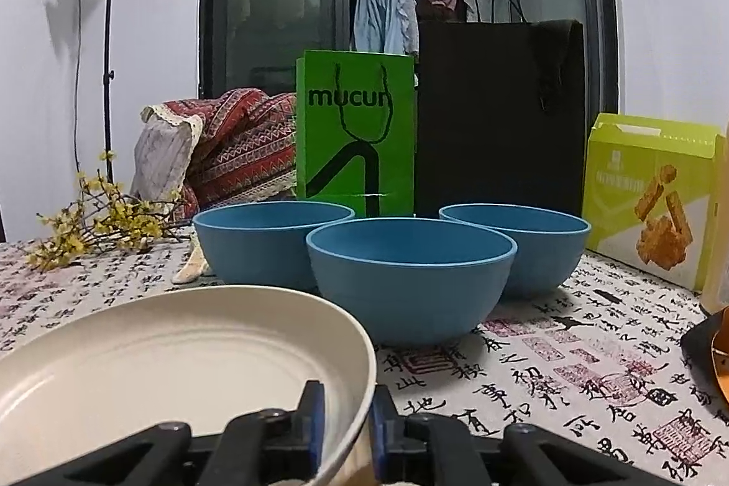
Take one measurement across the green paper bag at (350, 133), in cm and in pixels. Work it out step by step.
True span ≈ 18.5 cm
Edges: (297, 133), (416, 134)
Apparent span = √((416 - 297)² + (134 - 133)²) = 119 px
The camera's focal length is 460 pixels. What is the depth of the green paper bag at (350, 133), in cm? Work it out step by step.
Distance from the camera = focal length × true span / apparent span = 460 × 18.5 / 119 = 71.5 cm
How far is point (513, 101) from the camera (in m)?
0.610
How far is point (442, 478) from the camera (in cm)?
7.0
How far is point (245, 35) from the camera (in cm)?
195.8
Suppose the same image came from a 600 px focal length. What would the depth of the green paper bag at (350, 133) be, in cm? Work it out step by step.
Distance from the camera = focal length × true span / apparent span = 600 × 18.5 / 119 = 93.3 cm
